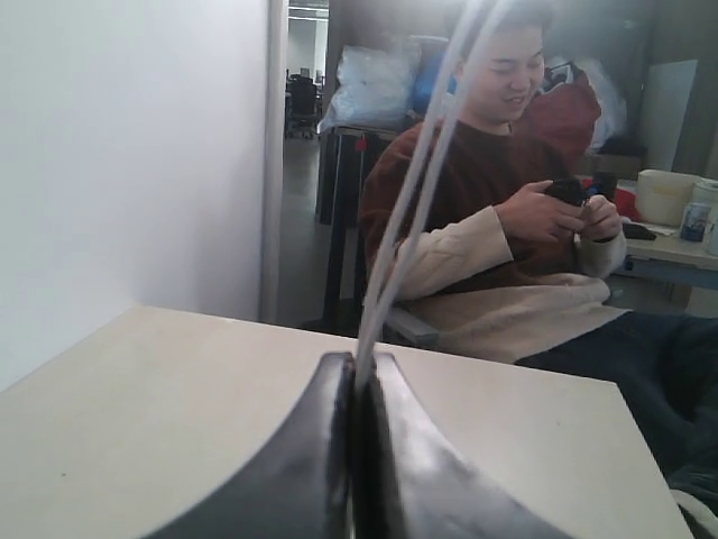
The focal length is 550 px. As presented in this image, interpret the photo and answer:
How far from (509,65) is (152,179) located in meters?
0.680

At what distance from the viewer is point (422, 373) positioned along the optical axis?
2.305 ft

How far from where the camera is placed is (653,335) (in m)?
0.999

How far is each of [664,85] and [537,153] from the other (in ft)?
8.493

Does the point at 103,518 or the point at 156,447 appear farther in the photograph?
the point at 156,447

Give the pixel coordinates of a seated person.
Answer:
[505,202]

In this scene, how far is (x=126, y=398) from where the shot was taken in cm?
60.8

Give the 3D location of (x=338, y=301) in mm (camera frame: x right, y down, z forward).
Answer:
(-80, 244, 2351)

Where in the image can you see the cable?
(421, 213)

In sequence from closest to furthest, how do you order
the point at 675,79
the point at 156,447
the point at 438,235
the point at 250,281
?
the point at 156,447, the point at 438,235, the point at 250,281, the point at 675,79

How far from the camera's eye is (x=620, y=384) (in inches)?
34.35

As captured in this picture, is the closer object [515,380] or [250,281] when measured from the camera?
[515,380]

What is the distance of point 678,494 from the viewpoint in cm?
59.5

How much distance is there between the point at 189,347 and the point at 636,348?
2.468ft

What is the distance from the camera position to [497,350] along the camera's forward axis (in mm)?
954

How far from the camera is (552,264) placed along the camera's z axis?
107.0 centimetres

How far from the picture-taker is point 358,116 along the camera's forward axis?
3487 mm

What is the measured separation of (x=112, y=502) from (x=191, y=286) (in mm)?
587

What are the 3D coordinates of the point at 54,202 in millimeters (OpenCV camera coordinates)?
(-345, -47, 635)
